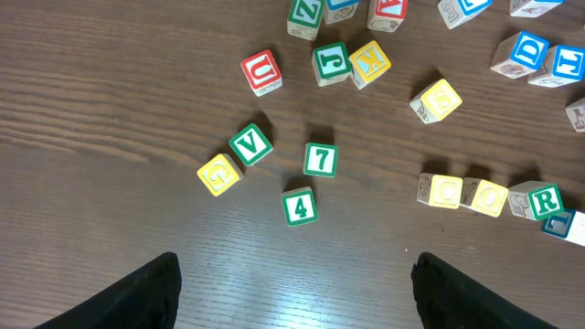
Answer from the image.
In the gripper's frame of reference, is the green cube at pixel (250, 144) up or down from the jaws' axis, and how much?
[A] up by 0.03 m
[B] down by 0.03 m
[B] down by 0.03 m
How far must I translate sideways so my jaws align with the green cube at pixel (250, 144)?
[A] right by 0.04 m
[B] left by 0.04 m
[B] left by 0.04 m
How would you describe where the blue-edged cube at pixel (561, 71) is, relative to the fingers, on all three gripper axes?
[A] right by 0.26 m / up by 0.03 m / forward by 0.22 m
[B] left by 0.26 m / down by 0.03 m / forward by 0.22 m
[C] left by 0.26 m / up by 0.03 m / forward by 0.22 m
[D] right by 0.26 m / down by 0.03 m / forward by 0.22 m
[A] right by 0.26 m / up by 0.03 m / forward by 0.22 m
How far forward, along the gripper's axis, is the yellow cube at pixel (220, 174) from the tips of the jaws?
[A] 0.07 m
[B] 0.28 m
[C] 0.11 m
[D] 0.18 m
[D] 0.18 m
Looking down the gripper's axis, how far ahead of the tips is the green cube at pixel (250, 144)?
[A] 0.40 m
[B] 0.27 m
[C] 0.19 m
[C] 0.19 m
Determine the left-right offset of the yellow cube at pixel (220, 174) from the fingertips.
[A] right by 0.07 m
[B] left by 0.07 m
[B] left by 0.07 m
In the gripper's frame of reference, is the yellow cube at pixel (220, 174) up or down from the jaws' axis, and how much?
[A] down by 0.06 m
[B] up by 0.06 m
[A] down by 0.06 m
